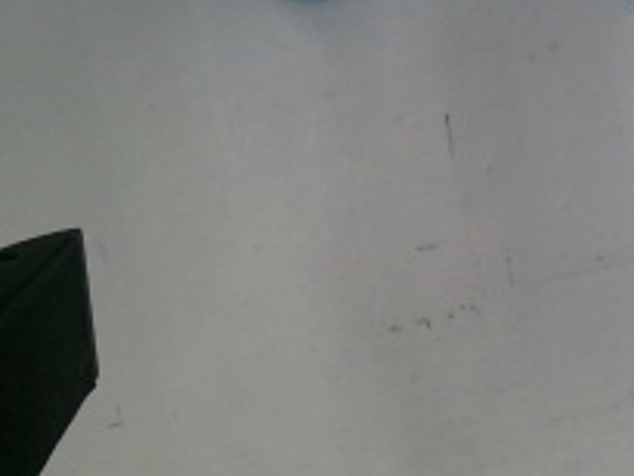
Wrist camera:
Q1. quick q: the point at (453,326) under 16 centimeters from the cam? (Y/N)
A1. N

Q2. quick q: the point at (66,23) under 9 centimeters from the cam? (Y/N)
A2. N

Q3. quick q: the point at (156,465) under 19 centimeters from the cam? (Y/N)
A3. N

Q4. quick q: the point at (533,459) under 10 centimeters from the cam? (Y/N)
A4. N

